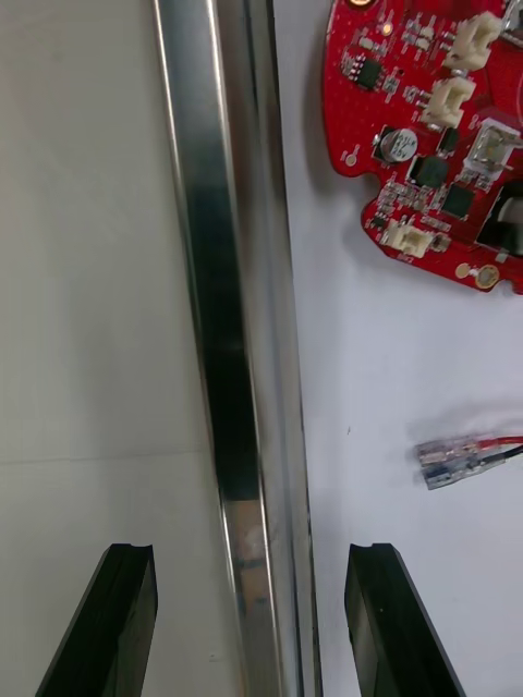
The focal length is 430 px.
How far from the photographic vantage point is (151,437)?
5.30 inches

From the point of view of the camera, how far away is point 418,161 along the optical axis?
0.094 metres

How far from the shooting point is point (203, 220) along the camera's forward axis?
0.082 m

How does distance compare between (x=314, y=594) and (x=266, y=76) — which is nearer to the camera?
(x=266, y=76)

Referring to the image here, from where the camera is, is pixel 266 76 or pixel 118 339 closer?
pixel 266 76

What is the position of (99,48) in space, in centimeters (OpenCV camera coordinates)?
(-3.6, -7.1, 10.1)

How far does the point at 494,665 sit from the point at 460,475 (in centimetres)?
9.0

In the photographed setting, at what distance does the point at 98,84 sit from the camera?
0.104 m

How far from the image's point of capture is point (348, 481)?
0.441ft

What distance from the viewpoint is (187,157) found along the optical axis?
3.10 inches

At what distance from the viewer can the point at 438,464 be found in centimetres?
12.9

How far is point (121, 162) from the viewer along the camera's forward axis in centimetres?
10.9

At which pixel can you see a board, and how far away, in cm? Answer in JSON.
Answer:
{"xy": [435, 131], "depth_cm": 9.3}

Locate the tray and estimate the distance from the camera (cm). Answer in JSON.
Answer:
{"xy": [233, 327], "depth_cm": 8.8}

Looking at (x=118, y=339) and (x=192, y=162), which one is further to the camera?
(x=118, y=339)

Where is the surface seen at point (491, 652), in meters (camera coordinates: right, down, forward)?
(0.088, 0.112, 0.156)

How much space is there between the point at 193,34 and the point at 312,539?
0.139 meters

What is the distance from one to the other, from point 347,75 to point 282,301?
1.94 inches

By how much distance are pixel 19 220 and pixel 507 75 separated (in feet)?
0.398
